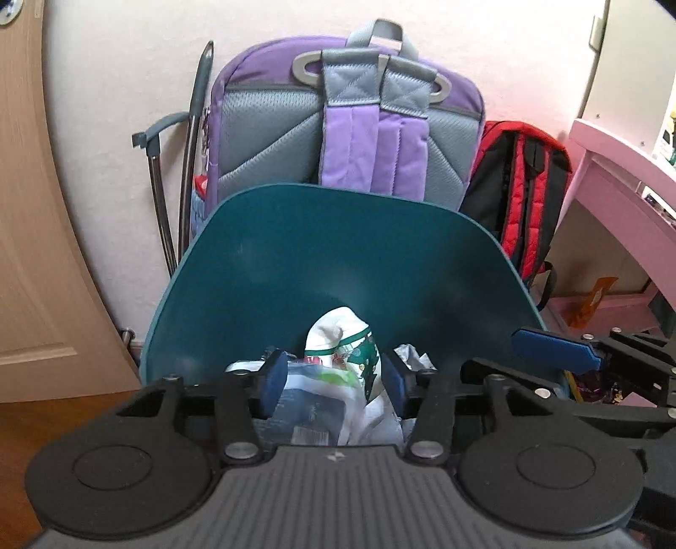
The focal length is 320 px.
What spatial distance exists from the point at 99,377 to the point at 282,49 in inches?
33.35

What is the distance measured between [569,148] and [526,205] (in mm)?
181

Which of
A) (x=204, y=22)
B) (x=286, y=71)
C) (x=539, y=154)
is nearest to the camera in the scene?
(x=286, y=71)

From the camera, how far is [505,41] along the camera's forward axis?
1.176 feet

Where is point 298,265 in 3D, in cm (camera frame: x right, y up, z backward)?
(-3.4, 1.3, -29.8)

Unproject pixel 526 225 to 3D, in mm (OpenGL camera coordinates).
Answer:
(350, 97, -495)

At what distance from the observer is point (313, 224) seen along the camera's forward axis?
10.93 inches

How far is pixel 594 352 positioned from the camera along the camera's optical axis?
0.12 meters

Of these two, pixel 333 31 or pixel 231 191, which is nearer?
pixel 231 191

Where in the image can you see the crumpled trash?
(342, 368)

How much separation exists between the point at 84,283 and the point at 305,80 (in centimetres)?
54.0

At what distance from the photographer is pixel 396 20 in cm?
34.3

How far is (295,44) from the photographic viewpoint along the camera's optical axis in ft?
0.69

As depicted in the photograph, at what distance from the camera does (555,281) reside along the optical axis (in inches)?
21.52

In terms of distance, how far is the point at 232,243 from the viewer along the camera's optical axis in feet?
0.78

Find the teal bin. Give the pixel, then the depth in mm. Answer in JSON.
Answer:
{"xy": [338, 254], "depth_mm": 299}

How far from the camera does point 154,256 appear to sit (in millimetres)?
571

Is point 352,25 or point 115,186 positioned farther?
point 115,186

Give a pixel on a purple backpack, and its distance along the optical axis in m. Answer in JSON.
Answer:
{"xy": [347, 127], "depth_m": 0.249}

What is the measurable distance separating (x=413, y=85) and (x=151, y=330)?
0.28 metres
